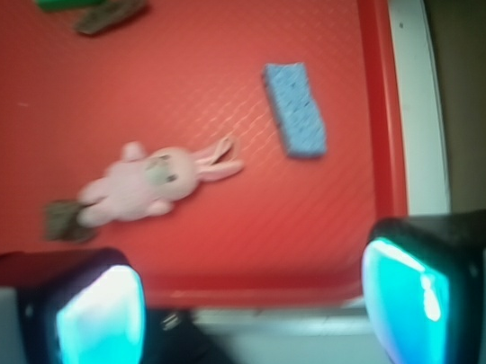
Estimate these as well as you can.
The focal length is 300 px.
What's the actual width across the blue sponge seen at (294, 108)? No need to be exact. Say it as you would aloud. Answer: Three centimetres
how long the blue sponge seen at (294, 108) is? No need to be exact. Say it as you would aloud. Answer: Seven centimetres
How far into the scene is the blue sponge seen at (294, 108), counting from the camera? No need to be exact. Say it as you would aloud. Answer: Twenty centimetres
